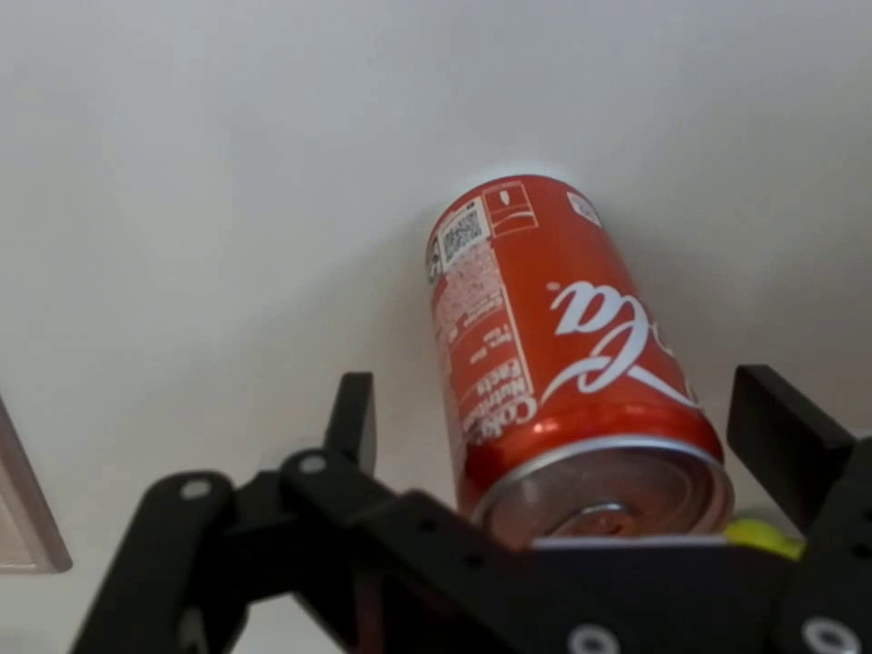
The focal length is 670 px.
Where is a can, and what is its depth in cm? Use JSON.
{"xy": [585, 443], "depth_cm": 12.4}
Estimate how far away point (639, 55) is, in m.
0.174
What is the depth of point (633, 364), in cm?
13.6
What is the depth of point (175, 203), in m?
0.192
